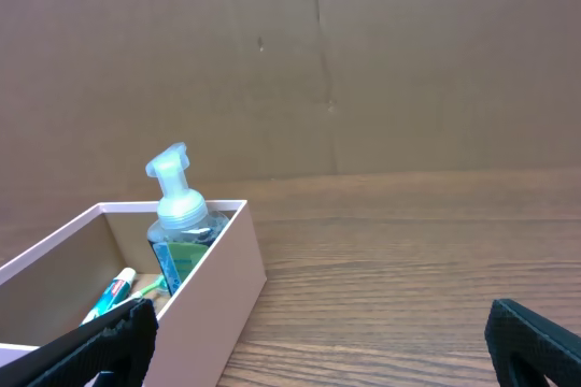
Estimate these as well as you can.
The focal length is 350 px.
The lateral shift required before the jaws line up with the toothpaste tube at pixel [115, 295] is 220 mm left.
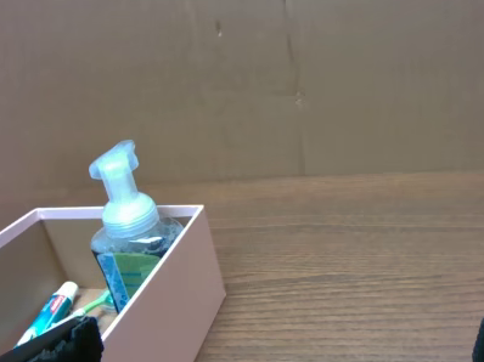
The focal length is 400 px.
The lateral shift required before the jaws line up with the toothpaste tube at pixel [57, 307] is 221 mm left.
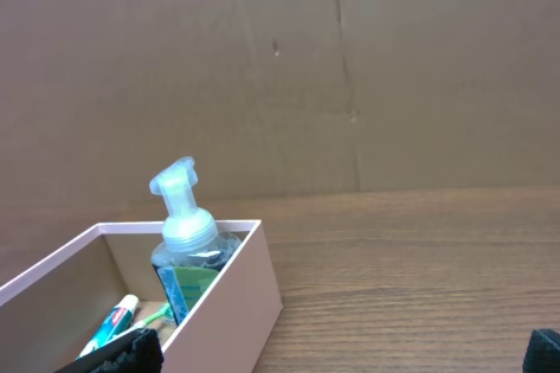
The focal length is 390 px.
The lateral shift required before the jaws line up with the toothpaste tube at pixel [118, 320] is 221 mm left.
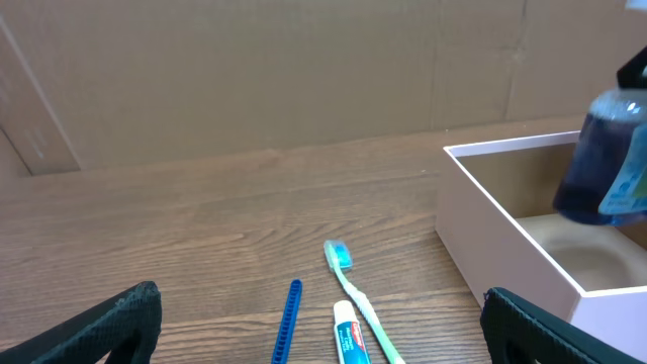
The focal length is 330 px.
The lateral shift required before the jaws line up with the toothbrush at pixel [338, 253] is 14 mm right.
